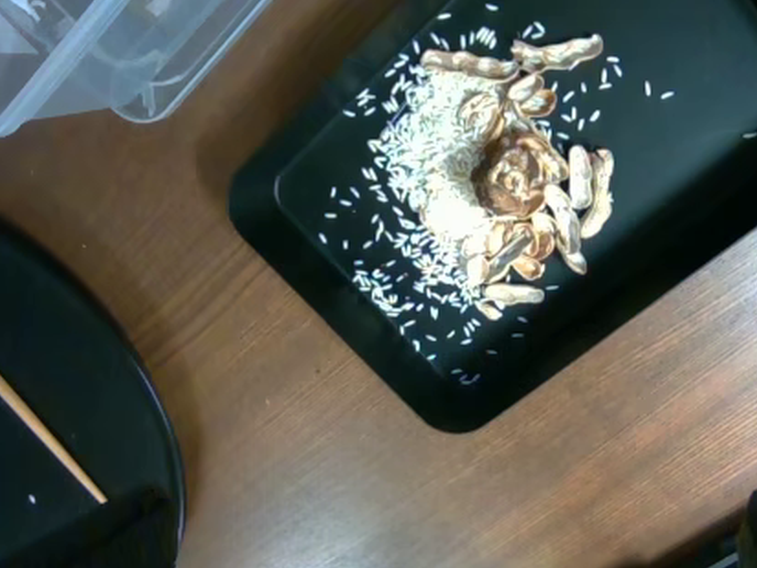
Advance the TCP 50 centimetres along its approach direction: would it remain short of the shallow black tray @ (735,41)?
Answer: no
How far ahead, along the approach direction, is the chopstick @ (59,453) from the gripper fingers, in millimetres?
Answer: 254 millimetres
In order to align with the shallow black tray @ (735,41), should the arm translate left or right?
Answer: right
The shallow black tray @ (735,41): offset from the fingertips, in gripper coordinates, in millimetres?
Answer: 135 millimetres to the right, 66 millimetres up and 243 millimetres forward
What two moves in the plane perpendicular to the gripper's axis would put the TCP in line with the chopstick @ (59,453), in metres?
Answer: 0.276 metres to the left and 0.197 metres down
